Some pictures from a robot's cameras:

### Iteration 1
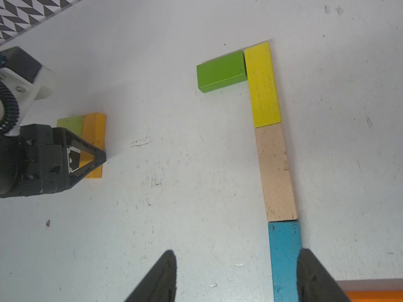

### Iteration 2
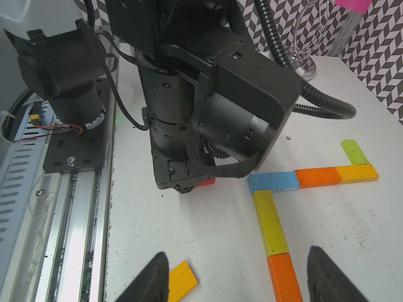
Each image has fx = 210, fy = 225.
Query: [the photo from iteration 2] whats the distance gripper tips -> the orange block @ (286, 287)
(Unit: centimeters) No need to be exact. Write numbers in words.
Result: twenty-one centimetres
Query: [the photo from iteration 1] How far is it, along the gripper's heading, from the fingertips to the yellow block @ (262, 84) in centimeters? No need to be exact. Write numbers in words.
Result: seventeen centimetres
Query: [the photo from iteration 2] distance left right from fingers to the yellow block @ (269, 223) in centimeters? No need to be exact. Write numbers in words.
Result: six centimetres to the right
